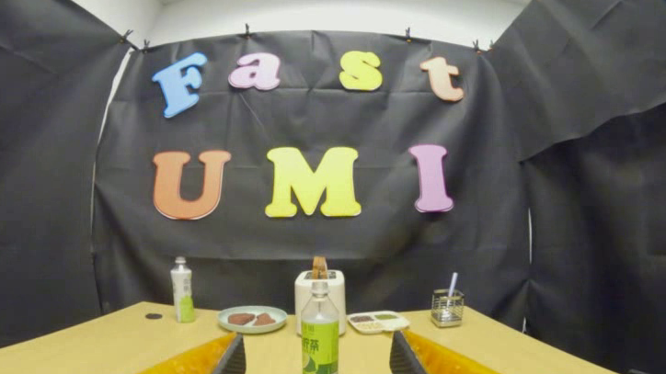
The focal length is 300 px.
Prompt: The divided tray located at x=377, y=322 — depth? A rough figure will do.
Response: 29 inches

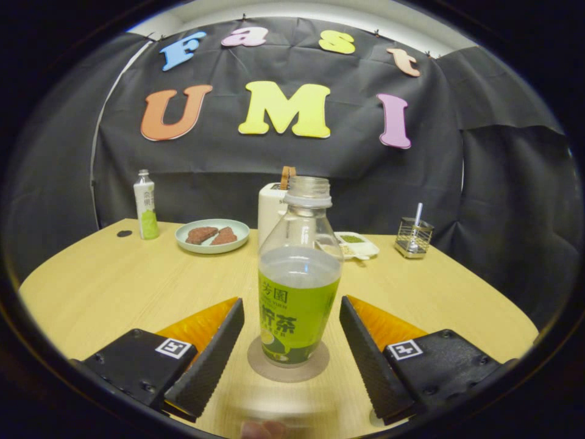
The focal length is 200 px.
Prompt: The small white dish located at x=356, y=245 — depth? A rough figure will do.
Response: 20 inches

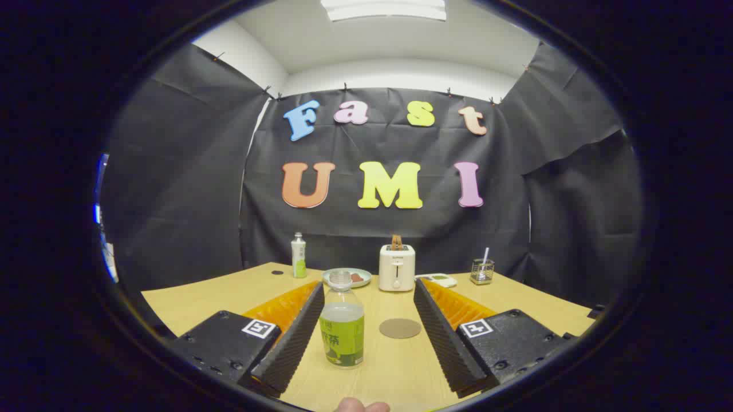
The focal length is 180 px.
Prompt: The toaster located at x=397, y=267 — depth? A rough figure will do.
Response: 23 inches

